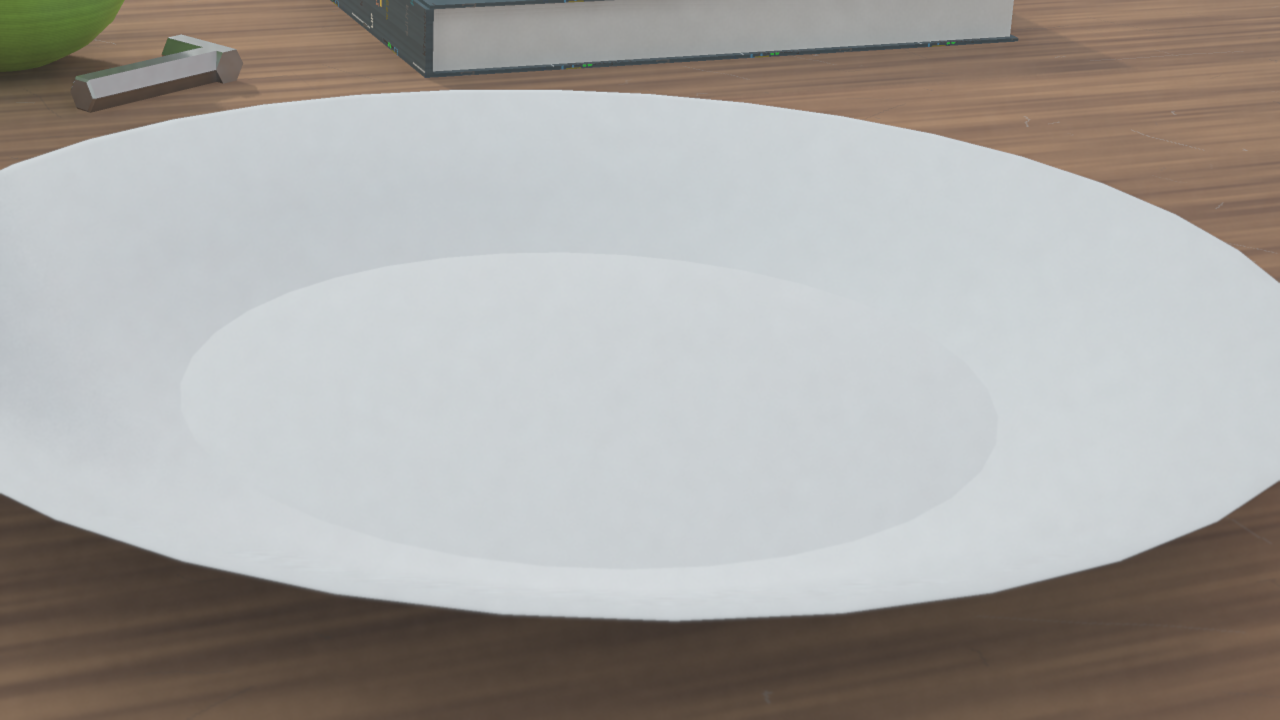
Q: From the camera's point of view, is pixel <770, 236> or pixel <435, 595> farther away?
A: Pixel <770, 236> lies farther out.
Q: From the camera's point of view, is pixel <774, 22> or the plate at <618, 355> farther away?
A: Pixel <774, 22> lies farther out.
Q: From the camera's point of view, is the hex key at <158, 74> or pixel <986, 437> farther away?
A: The hex key at <158, 74> lies farther out.
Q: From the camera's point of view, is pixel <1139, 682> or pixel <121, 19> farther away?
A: Pixel <121, 19> lies farther out.
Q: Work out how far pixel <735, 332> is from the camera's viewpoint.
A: It's 42.6 cm away.
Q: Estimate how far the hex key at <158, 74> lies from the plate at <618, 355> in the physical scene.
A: Around 19.4 cm, point to point.
